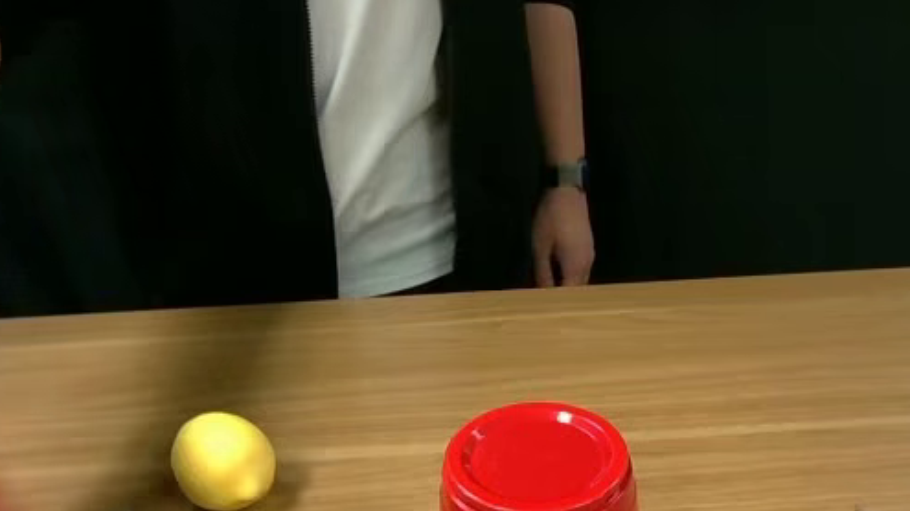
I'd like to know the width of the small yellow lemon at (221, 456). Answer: 2.1 in.
